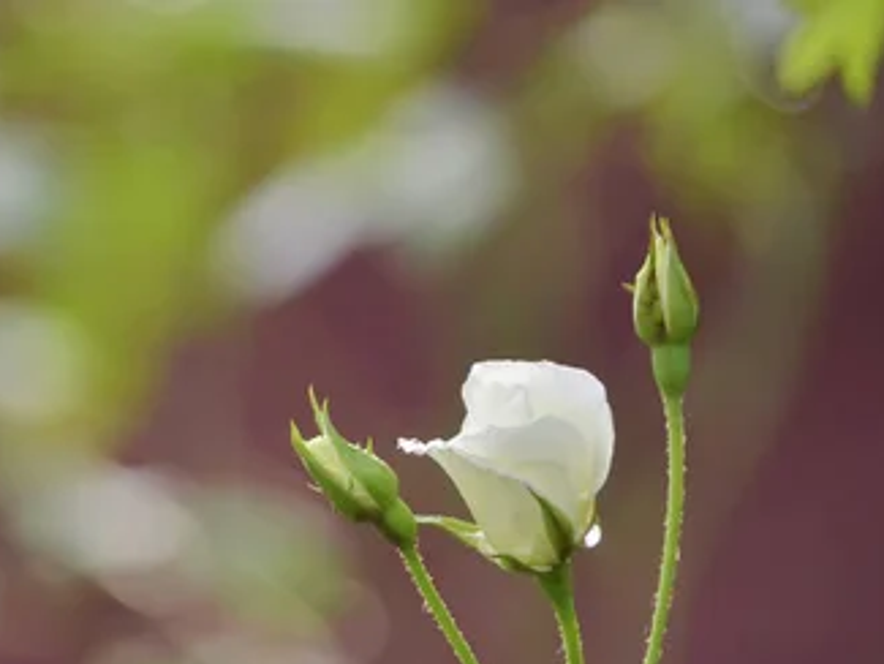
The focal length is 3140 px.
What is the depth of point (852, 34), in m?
0.57
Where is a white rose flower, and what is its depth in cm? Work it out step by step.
Position in the image: (529, 458)
Edge pixels: (529, 360), (529, 567)
Apparent span = 567 − 360 = 207 px
Physical span ≈ 2.9 cm
Depth = focal length × physical span ÷ apparent span = 3140 × 2.9 ÷ 207 = 44.0 cm
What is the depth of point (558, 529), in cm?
44.8
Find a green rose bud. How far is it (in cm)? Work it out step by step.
Position in the image: (665, 308)
Edge pixels: (656, 219), (673, 393)
Apparent span = √((673 − 656)² + (393 − 219)²) = 175 px
Physical span ≈ 2.7 cm
Depth = focal length × physical span ÷ apparent span = 3140 × 2.7 ÷ 175 = 48.4 cm
